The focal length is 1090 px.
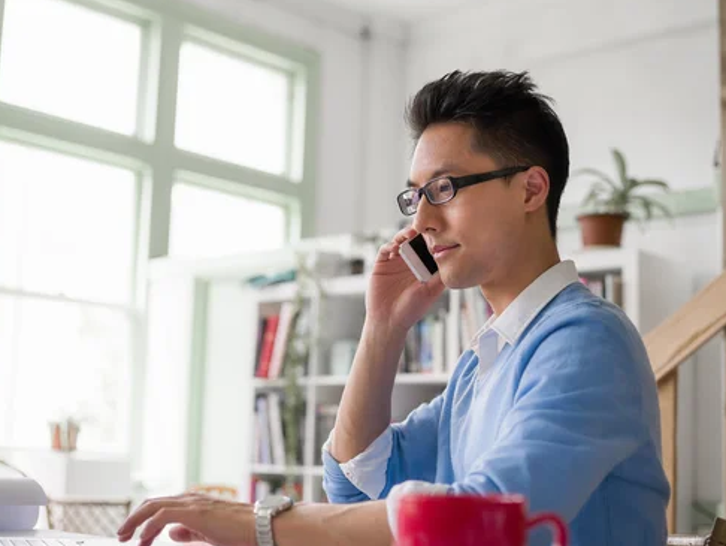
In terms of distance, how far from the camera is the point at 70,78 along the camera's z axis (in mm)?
6287

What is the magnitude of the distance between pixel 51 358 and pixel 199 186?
4.78 feet

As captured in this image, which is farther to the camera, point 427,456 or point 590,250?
point 590,250

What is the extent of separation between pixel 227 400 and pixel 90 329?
0.90 m

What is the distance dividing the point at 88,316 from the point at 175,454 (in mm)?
931

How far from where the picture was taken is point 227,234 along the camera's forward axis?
22.8 ft

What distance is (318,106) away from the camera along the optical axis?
7.44 metres

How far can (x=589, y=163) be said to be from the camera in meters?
6.64

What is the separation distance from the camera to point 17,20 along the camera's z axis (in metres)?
6.08

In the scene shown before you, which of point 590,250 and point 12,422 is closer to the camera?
point 590,250

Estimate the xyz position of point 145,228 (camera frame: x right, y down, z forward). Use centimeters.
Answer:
(-129, -27, 646)

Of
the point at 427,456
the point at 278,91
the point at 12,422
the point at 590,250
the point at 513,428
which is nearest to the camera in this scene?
the point at 513,428

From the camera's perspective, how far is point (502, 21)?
7.27 metres

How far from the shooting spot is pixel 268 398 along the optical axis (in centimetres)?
565

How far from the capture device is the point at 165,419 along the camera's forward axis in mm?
6317

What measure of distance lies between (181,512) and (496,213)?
0.63 m

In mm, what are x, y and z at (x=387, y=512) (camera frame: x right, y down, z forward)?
(25, 245, 1112)

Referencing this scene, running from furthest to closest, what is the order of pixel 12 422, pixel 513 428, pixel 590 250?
pixel 12 422
pixel 590 250
pixel 513 428

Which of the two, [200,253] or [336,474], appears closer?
[336,474]

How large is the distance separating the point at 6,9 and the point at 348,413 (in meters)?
4.98

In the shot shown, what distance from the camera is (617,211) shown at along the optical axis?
15.7 ft

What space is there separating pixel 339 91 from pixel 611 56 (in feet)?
6.30

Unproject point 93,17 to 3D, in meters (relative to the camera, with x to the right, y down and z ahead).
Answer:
(-1.60, -1.51, 6.45)
